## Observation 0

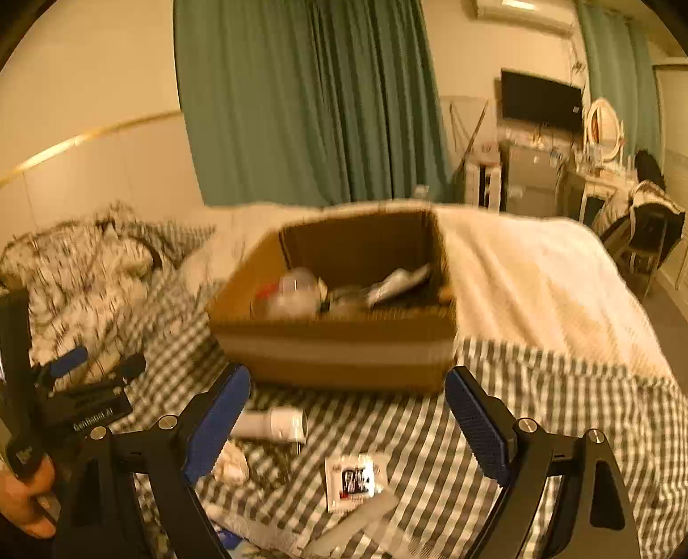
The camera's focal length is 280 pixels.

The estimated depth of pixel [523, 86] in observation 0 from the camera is 130.4 cm.
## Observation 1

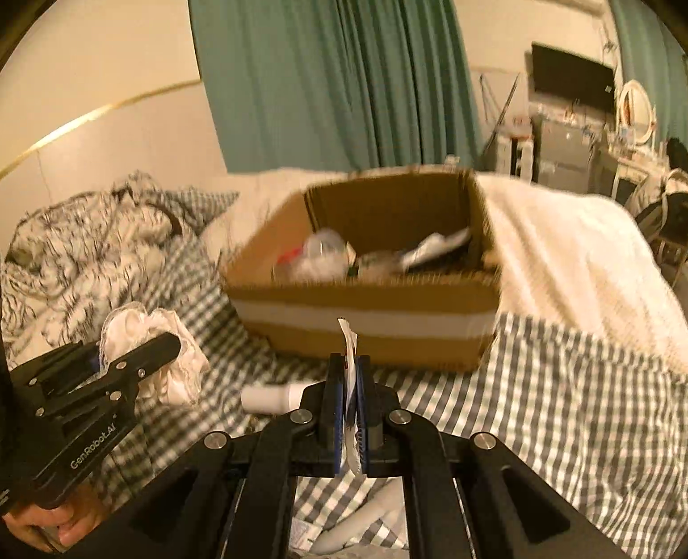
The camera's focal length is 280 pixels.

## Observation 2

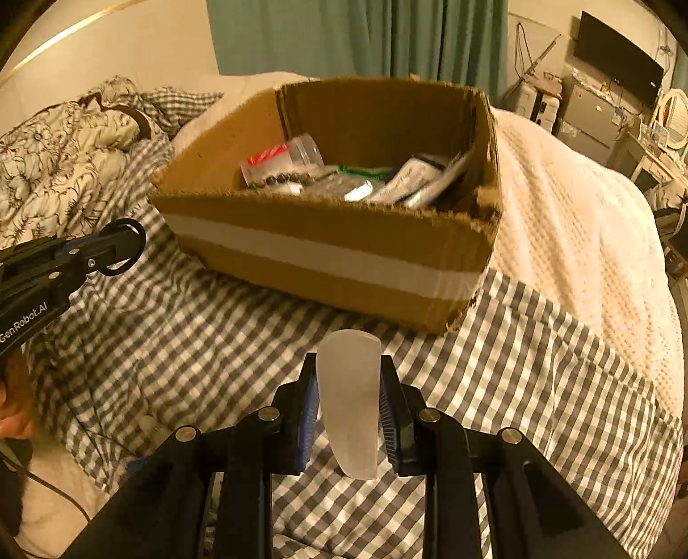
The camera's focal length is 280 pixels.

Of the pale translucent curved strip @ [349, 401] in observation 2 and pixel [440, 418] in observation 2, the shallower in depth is pixel [440, 418] in observation 2.
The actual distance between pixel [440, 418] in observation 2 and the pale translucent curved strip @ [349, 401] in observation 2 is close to 6.3 cm.
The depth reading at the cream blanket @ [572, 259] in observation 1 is 32.0 cm.
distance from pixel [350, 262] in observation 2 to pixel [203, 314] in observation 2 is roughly 17.3 cm
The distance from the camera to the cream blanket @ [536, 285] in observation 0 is 37.9 cm.
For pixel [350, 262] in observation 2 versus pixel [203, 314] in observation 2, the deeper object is pixel [203, 314] in observation 2.
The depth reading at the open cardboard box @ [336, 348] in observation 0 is 25.1 cm.
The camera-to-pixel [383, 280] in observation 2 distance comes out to 16.3 cm.
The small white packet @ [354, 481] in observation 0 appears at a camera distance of 21.7 cm.
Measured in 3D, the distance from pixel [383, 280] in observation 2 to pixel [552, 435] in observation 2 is 21.7 cm.
